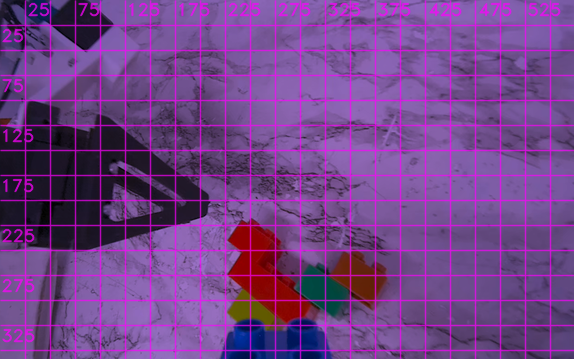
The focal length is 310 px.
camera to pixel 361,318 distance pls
approximately 21.6 centimeters

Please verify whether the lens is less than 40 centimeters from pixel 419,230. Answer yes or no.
yes

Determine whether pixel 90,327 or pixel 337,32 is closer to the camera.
pixel 90,327

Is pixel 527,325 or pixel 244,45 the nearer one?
pixel 527,325

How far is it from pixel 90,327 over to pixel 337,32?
approximately 36.5 centimeters

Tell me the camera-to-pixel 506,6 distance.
approximately 30.4 centimeters

